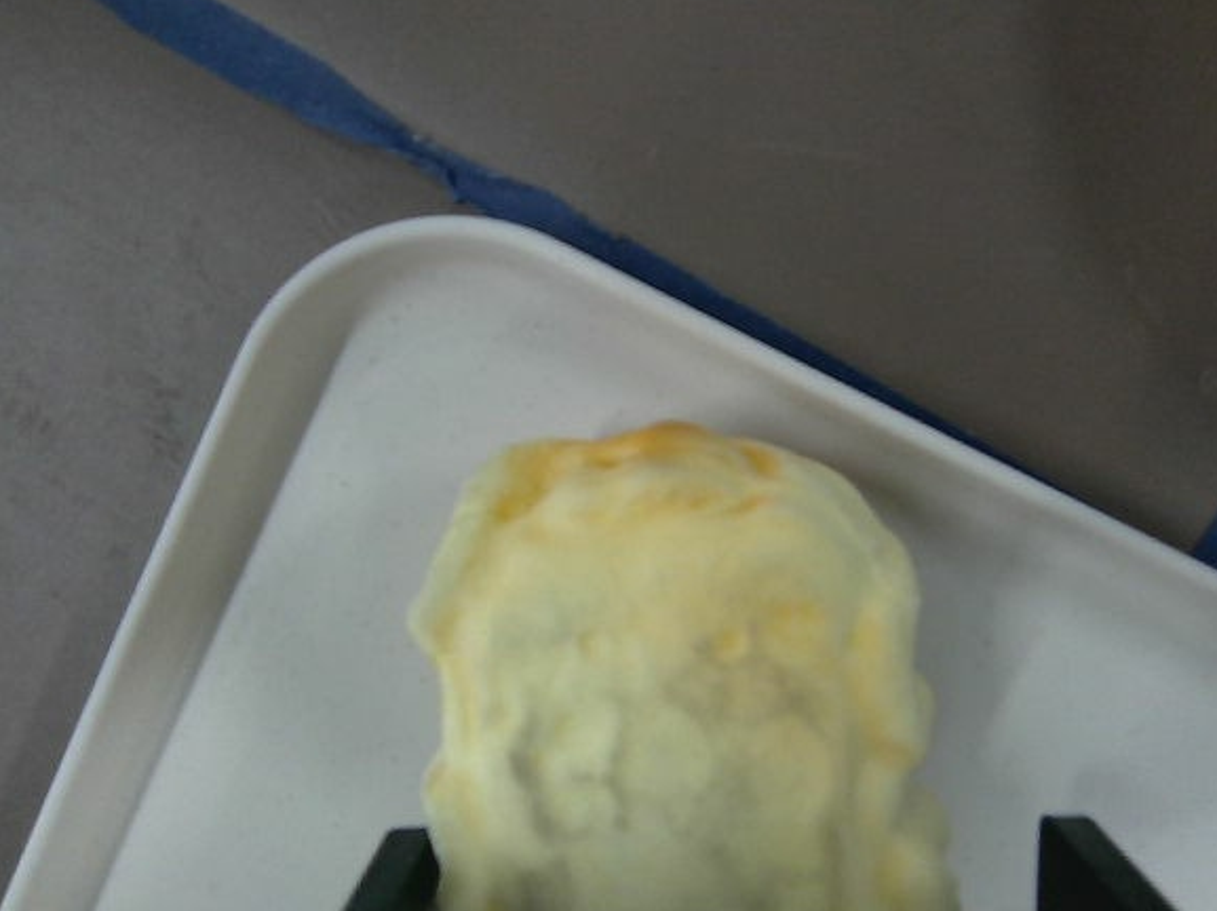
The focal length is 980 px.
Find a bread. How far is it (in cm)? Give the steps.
Location: (663, 614)
Endpoints: (443, 736), (929, 700)
Span in pixels = sqrt((929 - 443)**2 + (736 - 700)**2) = 487 px
Actual span ~ 6.3 cm
Depth = focal length * actual span / span in pixels = 980 * 6.3 / 487 = 12.7 cm
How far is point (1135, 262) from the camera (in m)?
0.16
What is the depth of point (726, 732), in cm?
11.8
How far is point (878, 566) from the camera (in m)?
0.13
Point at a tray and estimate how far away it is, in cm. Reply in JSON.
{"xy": [1116, 684], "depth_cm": 16.3}
